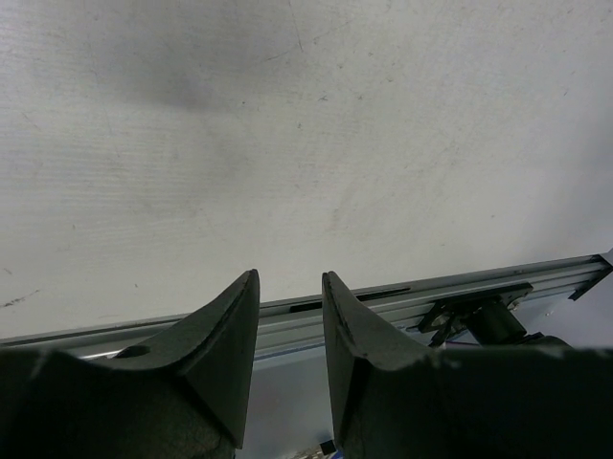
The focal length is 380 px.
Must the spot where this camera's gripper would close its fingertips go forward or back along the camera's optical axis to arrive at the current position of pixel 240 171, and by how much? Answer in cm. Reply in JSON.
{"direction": "forward", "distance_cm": 7.9}

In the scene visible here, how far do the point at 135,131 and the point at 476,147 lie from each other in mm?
246

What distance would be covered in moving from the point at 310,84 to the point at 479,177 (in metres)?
0.19

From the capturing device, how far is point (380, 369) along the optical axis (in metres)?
0.04

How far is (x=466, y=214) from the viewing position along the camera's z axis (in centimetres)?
36.1

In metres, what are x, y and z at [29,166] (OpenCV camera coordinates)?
(-0.132, -0.032, 0.179)

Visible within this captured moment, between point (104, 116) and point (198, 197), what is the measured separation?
70mm

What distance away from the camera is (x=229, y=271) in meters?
0.29

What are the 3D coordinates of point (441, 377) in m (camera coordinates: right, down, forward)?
(0.012, 0.012, 0.032)

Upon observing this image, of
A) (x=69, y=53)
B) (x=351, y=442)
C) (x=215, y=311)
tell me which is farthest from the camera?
(x=69, y=53)

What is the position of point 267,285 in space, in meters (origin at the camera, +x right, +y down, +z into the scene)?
(-0.031, 0.044, 0.322)

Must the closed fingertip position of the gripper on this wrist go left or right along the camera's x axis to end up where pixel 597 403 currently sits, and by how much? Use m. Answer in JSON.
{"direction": "right", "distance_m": 0.029}

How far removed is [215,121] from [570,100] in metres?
0.28

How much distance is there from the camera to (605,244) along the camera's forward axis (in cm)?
57.9

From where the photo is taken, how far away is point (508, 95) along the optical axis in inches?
10.45

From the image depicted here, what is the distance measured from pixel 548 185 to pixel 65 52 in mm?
414

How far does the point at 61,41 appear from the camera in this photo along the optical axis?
0.490ft

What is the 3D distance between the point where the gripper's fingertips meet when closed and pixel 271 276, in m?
0.17

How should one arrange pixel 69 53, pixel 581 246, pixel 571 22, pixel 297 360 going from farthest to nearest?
pixel 581 246 → pixel 297 360 → pixel 571 22 → pixel 69 53

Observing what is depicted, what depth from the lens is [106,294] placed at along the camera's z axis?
258 millimetres

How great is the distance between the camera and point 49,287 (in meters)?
0.23

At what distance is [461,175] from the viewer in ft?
1.03

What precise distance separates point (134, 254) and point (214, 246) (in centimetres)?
5.2

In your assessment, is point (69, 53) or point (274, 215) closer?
point (69, 53)

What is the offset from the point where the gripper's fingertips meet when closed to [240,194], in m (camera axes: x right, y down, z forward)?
(-0.036, -0.042, 0.091)

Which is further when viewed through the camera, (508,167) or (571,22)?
(508,167)

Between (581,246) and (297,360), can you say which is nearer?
(297,360)
